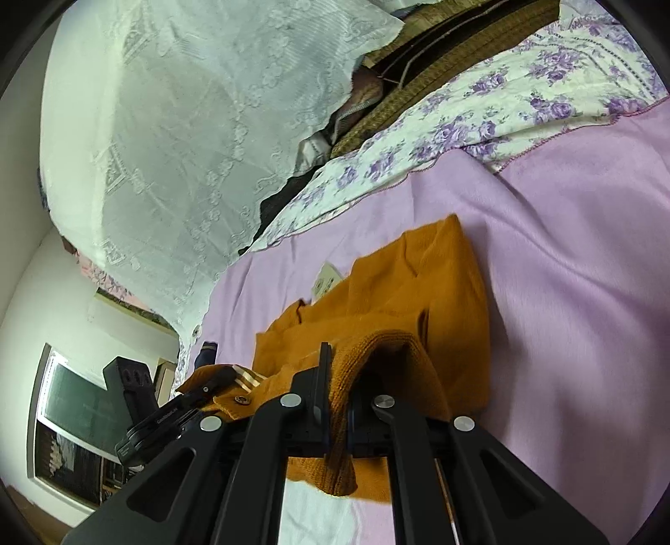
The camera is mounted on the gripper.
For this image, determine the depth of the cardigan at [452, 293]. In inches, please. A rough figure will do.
Approximately 6 in.
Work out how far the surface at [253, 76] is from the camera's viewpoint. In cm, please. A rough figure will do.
That's 35 cm.
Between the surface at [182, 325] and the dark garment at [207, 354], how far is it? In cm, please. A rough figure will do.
71 cm or so.
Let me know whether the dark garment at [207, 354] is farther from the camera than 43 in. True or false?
false
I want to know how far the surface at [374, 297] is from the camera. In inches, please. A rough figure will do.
It's about 9 in away.
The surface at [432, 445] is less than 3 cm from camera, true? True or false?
false
